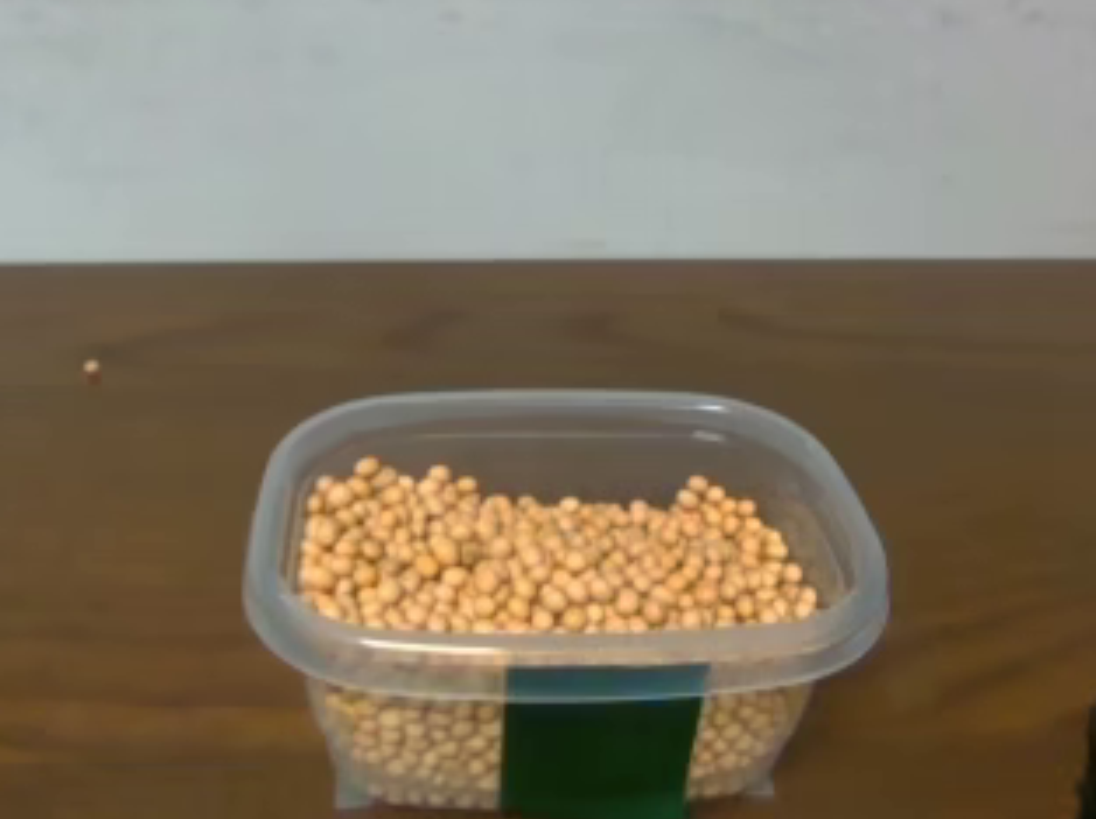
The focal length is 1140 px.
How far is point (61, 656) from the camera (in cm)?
35.4
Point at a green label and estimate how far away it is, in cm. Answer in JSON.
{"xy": [590, 754], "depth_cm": 27.7}
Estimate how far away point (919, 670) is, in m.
0.355
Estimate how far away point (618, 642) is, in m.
0.258
